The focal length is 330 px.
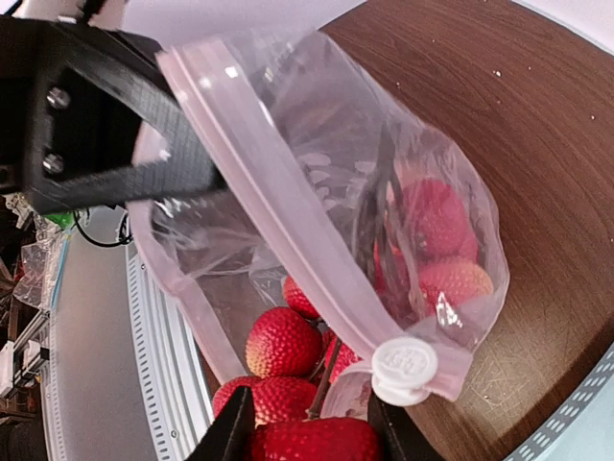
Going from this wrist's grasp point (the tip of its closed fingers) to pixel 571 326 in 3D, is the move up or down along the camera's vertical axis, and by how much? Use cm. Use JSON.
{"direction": "down", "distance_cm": 3.1}

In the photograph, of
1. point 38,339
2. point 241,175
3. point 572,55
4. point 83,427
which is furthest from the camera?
point 38,339

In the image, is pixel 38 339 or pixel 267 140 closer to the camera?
pixel 267 140

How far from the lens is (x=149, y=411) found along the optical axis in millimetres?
370

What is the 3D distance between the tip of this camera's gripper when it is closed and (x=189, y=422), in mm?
347

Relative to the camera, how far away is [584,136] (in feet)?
0.869

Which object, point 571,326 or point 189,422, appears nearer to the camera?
point 571,326

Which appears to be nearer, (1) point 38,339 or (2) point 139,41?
(2) point 139,41

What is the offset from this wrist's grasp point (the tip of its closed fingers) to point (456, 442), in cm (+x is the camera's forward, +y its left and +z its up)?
(12.8, -12.3, -12.9)

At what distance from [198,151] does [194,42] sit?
2.040ft

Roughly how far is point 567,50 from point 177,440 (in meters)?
0.745

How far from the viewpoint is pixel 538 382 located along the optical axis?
0.209 meters

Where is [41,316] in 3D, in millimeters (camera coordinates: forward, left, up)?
(615, 694, -226)

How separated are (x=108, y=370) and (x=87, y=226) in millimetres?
397

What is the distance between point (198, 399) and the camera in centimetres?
34.7

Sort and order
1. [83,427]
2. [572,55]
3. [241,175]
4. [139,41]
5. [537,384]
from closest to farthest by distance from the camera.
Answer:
[241,175]
[139,41]
[537,384]
[572,55]
[83,427]

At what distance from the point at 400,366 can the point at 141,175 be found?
0.077m

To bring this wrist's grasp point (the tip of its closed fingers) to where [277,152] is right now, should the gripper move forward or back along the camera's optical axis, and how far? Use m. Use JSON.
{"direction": "back", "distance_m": 0.022}

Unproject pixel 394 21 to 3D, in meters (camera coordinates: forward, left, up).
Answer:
(0.480, -0.146, 0.363)

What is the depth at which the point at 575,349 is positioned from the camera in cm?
20.4

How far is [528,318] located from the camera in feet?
0.775

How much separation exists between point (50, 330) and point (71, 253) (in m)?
0.207

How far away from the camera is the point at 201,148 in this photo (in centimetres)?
6.8

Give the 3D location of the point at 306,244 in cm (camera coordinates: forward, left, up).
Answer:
(7.4, 0.1, -0.4)

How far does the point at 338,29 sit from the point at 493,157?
40.6 cm

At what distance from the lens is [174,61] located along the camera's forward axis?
0.209 feet

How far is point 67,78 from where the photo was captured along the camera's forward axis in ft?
0.235
